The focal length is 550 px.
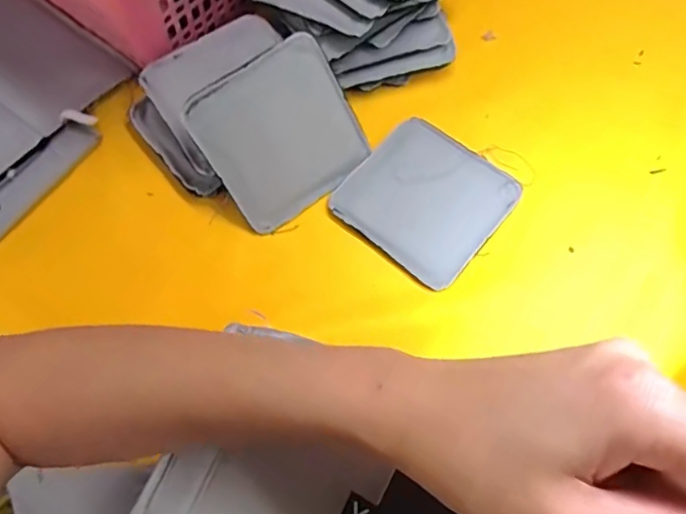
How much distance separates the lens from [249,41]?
49.9 cm

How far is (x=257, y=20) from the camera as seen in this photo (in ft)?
1.641

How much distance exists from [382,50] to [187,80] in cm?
17.8

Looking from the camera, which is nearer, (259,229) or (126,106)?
(259,229)

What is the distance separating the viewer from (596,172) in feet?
1.587

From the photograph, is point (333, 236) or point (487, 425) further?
point (333, 236)

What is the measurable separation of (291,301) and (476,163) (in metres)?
0.205

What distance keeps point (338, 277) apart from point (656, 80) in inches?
14.21

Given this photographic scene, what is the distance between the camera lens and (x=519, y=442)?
167 mm

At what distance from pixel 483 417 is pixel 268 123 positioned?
338mm

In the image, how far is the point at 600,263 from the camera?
1.480 feet

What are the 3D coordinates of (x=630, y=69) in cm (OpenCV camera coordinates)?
(27.9, -18.2, 53.1)

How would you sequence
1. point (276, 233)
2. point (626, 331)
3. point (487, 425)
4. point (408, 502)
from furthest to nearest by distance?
1. point (276, 233)
2. point (626, 331)
3. point (408, 502)
4. point (487, 425)

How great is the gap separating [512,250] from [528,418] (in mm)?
306

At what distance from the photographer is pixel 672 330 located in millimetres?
421

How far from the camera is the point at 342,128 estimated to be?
18.77 inches

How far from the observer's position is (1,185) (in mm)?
473

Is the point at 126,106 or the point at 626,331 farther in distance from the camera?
the point at 126,106

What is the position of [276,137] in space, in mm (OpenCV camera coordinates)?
(-56, -100, 458)

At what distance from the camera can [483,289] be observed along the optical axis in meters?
0.447

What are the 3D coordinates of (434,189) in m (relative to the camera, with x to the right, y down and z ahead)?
(0.080, -0.059, 0.477)

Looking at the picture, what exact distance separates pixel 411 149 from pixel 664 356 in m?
0.264

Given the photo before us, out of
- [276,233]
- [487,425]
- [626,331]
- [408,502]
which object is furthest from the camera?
[276,233]
